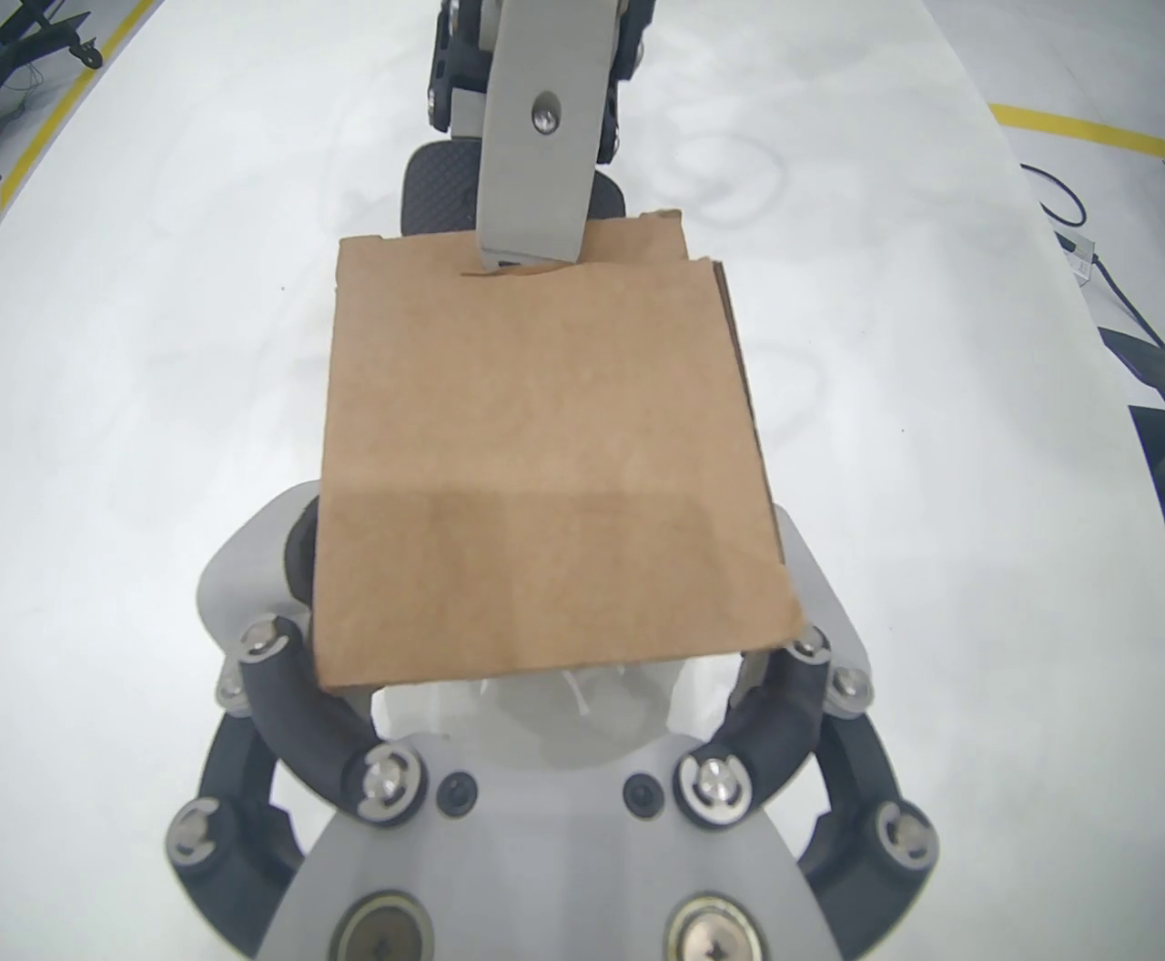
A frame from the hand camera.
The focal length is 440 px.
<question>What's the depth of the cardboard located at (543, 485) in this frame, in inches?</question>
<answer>approximately 2.9 inches</answer>
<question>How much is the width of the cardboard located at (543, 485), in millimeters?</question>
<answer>approximately 78 millimeters</answer>
